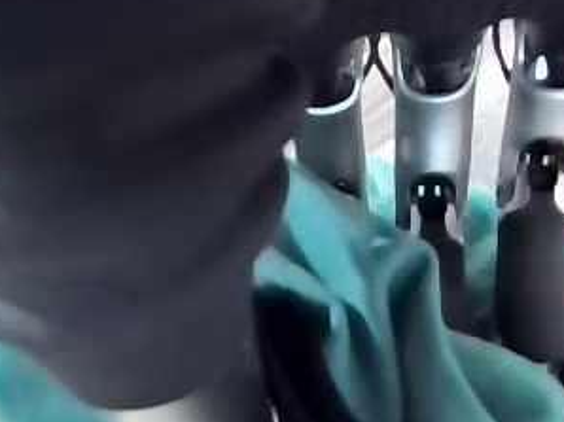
true distance point <260, 95> to point <14, 239>: 3cm
distance from camera to point <260, 95>: 7cm
point <80, 235> depth from viewpoint: 6cm
point <301, 173> distance from lens: 12cm
